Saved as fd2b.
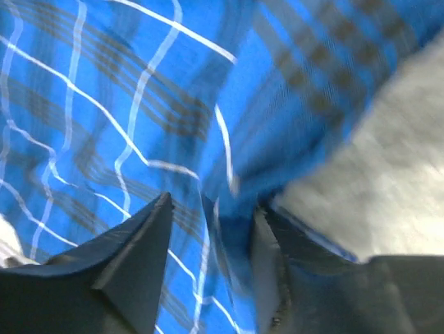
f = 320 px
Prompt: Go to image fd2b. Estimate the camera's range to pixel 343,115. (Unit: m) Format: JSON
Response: {"estimate_m": 0.149}

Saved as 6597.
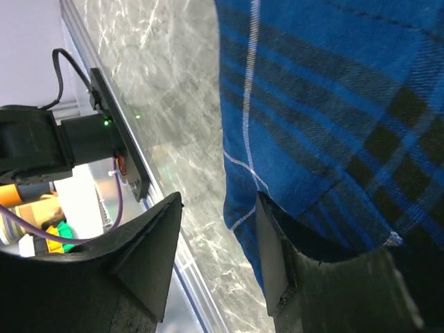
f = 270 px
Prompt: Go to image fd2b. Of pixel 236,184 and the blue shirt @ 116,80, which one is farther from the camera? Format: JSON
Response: {"estimate": "blue shirt @ 116,80"}

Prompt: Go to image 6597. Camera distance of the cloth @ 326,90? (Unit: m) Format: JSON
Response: {"estimate_m": 0.101}

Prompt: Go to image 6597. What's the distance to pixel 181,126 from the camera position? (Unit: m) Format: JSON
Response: {"estimate_m": 0.219}

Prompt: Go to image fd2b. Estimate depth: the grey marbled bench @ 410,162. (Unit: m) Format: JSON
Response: {"estimate_m": 0.184}

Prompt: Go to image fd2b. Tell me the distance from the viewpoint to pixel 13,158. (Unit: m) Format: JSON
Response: {"estimate_m": 0.455}

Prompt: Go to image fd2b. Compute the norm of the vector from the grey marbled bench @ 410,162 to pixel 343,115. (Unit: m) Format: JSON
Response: {"estimate_m": 0.066}

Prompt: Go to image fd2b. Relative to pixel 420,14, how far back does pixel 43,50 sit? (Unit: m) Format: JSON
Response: {"estimate_m": 0.215}

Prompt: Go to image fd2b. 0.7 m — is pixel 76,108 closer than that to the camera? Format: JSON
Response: {"estimate": true}

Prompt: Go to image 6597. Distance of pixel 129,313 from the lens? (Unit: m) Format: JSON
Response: {"estimate_m": 0.075}

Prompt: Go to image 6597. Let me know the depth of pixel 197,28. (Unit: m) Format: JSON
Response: {"estimate_m": 0.163}

